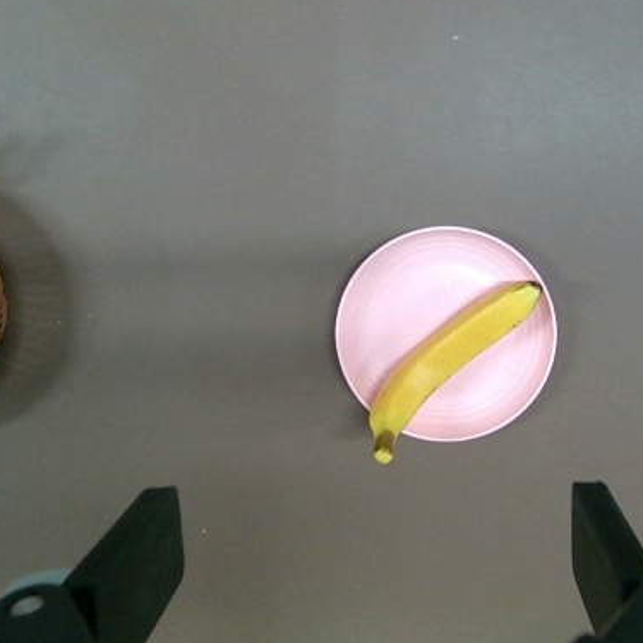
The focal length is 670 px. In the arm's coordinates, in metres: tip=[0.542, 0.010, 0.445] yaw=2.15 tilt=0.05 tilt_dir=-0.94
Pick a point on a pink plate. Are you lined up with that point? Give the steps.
Pink plate: at (426, 273)
Spot straight below the gripper: (429, 263)
Gap right in the picture ≈ -0.003 m
Gap up in the picture ≈ -0.010 m
Picture right, in the arm's axes = (cos(yaw), sin(yaw)) = (cos(2.15), sin(2.15)) = (-0.547, 0.837)
Picture up, in the arm's axes = (-sin(yaw), cos(yaw)) = (-0.837, -0.547)
Move = gap right × picture right + gap up × picture up = -0.003 × (-0.547, 0.837) + (-0.010) × (-0.837, -0.547) = (0.010, 0.003) m
Target = tip + move = (0.542, 0.010) + (0.010, 0.003) = (0.552, 0.013) m
Length of the move = √(0.010² + 0.003²) = 0.010 m
Lined up (within 0.02 m)? 0.010 < 0.02, so yes
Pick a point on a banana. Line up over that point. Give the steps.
Banana: at (506, 307)
Spot straight below the gripper: (429, 263)
Gap right in the picture ≈ 0.067 m
Gap up in the picture ≈ -0.035 m
Picture right, in the arm's axes = (cos(yaw), sin(yaw)) = (cos(2.15), sin(2.15)) = (-0.547, 0.837)
Picture up, in the arm's axes = (-sin(yaw), cos(yaw)) = (-0.837, -0.547)
Move = gap right × picture right + gap up × picture up = 0.067 × (-0.547, 0.837) + (-0.035) × (-0.837, -0.547) = (-0.007, 0.075) m
Target = tip + move = (0.542, 0.010) + (-0.007, 0.075) = (0.535, 0.085) m
Length of the move = √((-0.007)² + 0.075²) = 0.075 m
Lined up to begin with (within 0.02 m)? 0.075 ≥ 0.02, so no
